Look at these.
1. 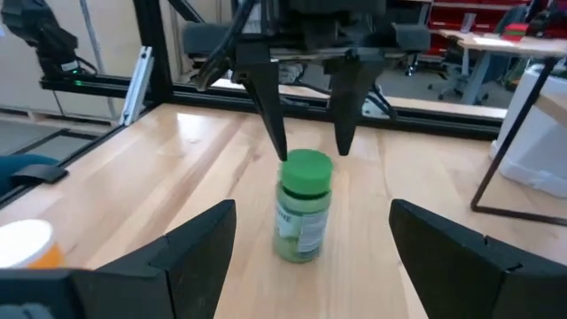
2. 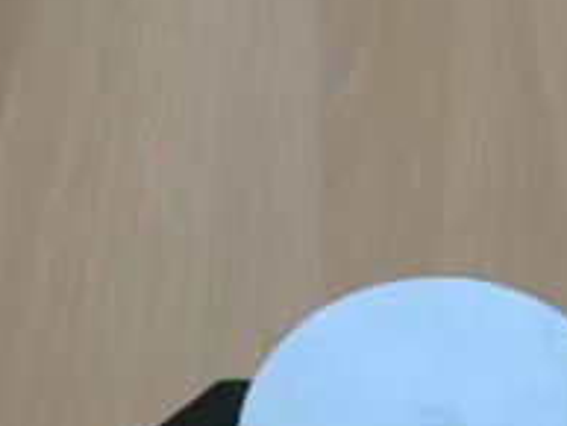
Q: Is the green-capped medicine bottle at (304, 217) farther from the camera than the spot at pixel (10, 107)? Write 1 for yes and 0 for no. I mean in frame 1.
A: 0
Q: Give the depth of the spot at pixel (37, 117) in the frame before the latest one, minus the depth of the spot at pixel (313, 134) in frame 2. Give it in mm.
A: 2034 millimetres.
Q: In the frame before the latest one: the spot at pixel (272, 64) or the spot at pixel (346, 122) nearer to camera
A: The spot at pixel (272, 64).
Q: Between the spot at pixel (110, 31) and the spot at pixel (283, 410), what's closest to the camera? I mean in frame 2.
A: The spot at pixel (283, 410).
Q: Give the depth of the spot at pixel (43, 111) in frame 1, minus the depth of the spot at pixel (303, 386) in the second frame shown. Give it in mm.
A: 2141 millimetres.
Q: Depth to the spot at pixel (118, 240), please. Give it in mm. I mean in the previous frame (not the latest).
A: 281 millimetres.
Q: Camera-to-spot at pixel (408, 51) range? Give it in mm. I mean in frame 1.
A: 214 millimetres.
